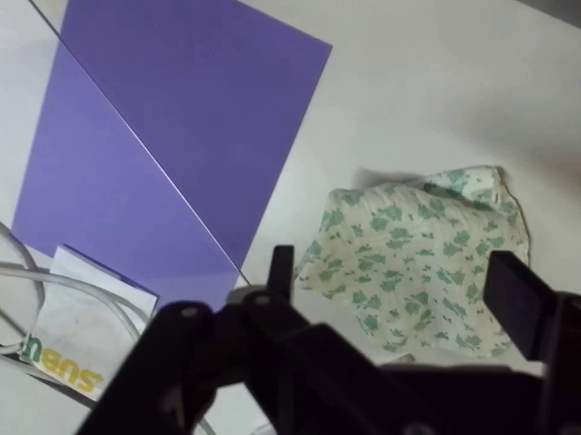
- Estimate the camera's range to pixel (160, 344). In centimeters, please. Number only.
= 10.1
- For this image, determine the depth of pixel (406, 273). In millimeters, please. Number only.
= 442
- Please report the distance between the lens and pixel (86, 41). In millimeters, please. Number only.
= 464
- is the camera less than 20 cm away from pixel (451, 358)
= no
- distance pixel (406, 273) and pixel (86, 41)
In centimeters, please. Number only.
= 40.2
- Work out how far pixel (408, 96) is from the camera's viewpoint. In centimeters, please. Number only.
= 40.9
